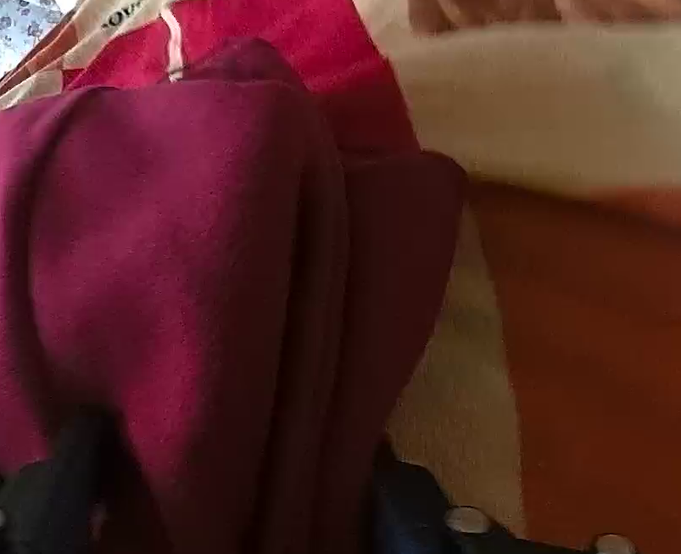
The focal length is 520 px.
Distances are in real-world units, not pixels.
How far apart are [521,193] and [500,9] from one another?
133mm

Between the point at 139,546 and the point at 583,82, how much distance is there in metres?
0.186

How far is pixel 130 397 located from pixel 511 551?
81mm

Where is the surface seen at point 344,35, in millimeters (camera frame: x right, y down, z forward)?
(8, -128, 261)

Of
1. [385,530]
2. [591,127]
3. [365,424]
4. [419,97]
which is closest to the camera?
[385,530]

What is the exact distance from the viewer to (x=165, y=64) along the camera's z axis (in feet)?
1.099

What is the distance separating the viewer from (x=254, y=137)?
0.118 meters

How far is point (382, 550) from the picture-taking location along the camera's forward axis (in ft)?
0.295

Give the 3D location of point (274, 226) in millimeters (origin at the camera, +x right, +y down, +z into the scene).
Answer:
(-14, -11, 112)

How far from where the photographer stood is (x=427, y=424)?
13.7 cm

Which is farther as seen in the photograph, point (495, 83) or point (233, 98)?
point (495, 83)

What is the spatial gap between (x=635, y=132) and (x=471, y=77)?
6.0cm

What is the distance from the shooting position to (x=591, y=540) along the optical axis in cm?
11.0

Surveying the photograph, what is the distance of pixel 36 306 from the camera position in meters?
0.115

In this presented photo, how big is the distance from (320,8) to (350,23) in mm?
31

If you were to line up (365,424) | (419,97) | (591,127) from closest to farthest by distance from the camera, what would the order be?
(365,424) < (591,127) < (419,97)

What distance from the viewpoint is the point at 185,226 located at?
110 mm

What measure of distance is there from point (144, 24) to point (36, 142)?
11.61 inches

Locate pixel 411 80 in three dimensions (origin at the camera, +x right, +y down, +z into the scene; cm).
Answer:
(2.8, -6.9, 17.8)

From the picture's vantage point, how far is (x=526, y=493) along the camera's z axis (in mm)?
122

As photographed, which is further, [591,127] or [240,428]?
[591,127]

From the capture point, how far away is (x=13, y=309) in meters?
0.114

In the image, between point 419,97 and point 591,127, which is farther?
point 419,97
